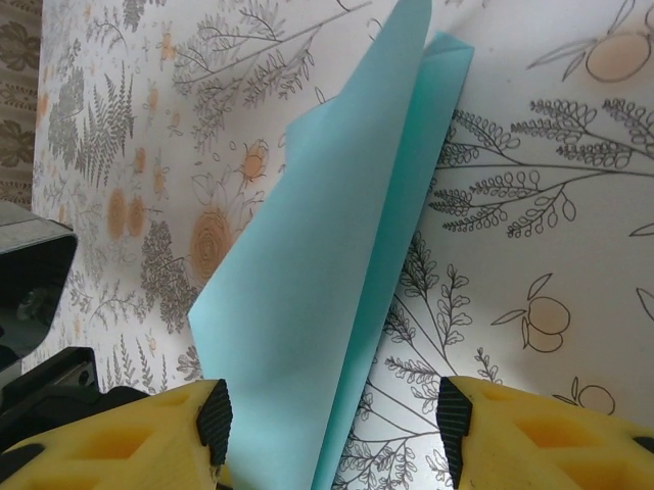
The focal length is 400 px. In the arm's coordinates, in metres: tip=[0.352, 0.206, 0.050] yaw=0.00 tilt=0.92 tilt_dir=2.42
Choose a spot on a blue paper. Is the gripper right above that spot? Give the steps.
Blue paper: pixel (308, 275)
Where the gripper would land: (420, 372)
Offset right in the image ≈ -0.020 m
Offset up in the image ≈ 0.030 m
Image right, in the arm's axes = (cos(yaw), sin(yaw)) = (cos(0.00), sin(0.00)) = (1.000, 0.000)
Image up, in the arm's axes = (-sin(yaw), cos(yaw)) = (0.000, 1.000)
Move = offset right × image right + offset up × image up = -0.020 × (1.000, 0.000) + 0.030 × (0.000, 1.000) = (-0.020, 0.030) m
Target = tip + move = (0.352, 0.206) + (-0.020, 0.030) = (0.332, 0.236) m
Length of the move = √((-0.020)² + 0.030²) = 0.036 m
Lined up (within 0.02 m)? 0.036 ≥ 0.02, so no
